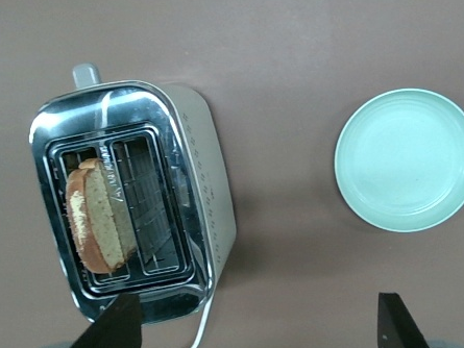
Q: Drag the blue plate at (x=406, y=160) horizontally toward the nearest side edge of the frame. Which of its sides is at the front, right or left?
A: Right.
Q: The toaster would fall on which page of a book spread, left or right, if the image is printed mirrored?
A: Right.
